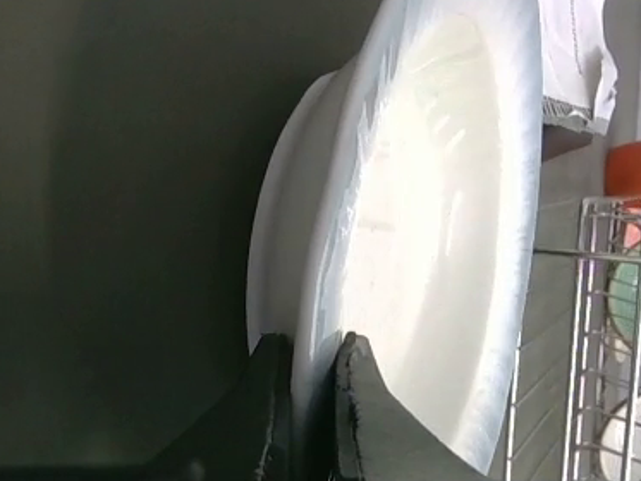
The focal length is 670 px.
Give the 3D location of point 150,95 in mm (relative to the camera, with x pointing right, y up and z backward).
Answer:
(-36, 31, -142)

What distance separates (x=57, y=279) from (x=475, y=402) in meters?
0.170

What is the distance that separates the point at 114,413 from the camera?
138 millimetres

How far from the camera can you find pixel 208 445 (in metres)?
0.084

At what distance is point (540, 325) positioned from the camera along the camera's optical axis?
1.574 ft

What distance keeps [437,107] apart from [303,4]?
6.1cm

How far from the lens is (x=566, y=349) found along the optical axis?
0.571 metres

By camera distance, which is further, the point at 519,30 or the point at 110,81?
the point at 519,30

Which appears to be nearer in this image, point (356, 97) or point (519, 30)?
point (356, 97)

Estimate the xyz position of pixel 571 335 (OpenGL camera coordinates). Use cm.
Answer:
(21.4, -8.2, -57.2)

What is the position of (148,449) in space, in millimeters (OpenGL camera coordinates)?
(-39, -47, -148)

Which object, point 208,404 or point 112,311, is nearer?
point 112,311

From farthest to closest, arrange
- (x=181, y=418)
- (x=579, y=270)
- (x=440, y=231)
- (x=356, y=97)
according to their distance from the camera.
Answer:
(x=579, y=270)
(x=440, y=231)
(x=181, y=418)
(x=356, y=97)

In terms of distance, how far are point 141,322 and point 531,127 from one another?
0.179m

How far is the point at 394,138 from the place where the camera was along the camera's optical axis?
0.709ft

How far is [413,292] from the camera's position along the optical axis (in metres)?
0.243

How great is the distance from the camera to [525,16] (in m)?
0.226

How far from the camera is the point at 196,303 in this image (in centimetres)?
15.9

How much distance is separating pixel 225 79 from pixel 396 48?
48mm

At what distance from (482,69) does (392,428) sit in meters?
0.165

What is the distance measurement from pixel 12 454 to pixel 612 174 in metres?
0.700

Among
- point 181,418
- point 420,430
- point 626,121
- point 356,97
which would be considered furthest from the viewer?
point 626,121

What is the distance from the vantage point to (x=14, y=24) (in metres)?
0.114
